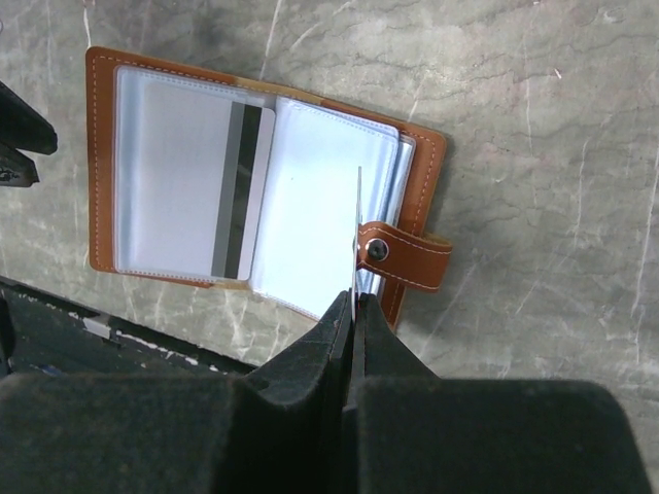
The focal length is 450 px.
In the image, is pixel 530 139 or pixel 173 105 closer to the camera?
pixel 530 139

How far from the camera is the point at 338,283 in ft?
0.673

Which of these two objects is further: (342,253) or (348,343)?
(342,253)

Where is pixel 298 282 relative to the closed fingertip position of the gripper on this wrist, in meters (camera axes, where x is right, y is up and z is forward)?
(-0.024, 0.001, 0.066)

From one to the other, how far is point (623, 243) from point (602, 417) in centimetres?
14.7

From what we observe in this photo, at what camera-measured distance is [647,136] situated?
13.7 cm

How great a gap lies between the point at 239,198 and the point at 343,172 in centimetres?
5.3

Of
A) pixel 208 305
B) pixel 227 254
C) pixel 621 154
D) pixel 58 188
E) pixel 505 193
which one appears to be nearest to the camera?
pixel 621 154

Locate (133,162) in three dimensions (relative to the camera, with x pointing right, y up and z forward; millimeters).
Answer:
(-85, 37, 205)

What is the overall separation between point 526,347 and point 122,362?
0.279 m

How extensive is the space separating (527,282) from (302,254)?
0.326ft

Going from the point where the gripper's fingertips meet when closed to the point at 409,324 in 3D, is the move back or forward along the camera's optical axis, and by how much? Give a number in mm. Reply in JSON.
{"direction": "forward", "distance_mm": 54}

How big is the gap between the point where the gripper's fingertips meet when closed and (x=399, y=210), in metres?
0.050

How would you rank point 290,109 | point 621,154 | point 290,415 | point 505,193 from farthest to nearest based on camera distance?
point 290,109, point 505,193, point 621,154, point 290,415

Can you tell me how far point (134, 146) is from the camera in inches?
7.97

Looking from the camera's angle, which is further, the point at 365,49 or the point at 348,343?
the point at 365,49

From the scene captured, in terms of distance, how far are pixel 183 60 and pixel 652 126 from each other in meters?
0.210

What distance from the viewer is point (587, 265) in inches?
6.17

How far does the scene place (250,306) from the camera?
0.253 m

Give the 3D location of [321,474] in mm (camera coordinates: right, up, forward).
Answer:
(-1, -31, 61)

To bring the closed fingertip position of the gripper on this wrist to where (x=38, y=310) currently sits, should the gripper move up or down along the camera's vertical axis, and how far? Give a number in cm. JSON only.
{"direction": "down", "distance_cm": 3.2}

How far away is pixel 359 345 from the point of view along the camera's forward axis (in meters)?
0.096

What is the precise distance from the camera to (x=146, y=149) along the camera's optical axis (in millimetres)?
203

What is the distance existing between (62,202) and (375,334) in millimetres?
295

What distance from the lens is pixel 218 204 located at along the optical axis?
0.695 ft

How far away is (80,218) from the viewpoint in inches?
12.36

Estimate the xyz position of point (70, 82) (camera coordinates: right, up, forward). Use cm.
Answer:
(-15.4, 9.9, 28.2)
